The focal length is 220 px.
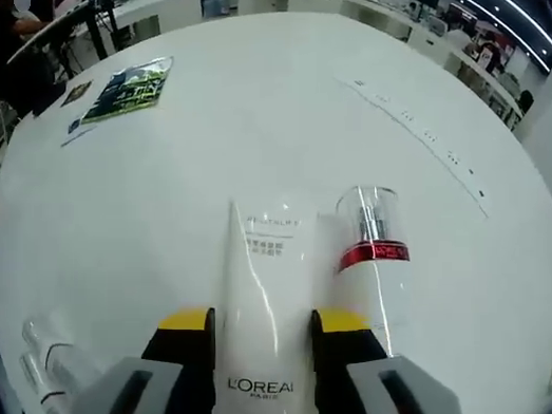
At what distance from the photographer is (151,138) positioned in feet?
0.612

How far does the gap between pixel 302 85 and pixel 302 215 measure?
186mm

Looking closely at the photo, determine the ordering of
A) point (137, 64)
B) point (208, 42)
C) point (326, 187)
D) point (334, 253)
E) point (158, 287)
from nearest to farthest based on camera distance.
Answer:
point (158, 287) → point (334, 253) → point (326, 187) → point (137, 64) → point (208, 42)

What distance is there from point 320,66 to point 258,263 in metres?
0.306

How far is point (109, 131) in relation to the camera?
19.2cm

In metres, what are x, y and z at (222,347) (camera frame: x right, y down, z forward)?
(-0.028, 0.076, 0.101)

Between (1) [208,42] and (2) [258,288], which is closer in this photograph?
(2) [258,288]

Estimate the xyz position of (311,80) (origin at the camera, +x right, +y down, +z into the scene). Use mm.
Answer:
(49, -167, 260)

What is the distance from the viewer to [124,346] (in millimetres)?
99

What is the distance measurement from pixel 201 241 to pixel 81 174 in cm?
15.8

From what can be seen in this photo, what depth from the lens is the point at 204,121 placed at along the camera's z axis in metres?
0.201

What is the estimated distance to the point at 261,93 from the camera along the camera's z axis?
0.232 m

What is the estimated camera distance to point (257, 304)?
0.403ft

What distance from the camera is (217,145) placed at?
0.186 metres

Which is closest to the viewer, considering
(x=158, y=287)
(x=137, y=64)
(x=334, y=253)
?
(x=158, y=287)

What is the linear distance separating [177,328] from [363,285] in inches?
3.50

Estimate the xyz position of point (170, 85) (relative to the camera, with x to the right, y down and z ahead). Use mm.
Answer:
(-136, -162, 238)

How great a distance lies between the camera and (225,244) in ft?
0.470

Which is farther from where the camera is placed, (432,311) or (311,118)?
(311,118)

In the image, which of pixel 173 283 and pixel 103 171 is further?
pixel 103 171

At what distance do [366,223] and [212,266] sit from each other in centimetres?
9.8

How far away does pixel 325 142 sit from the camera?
19.9 centimetres

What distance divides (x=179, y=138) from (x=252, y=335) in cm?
17.4
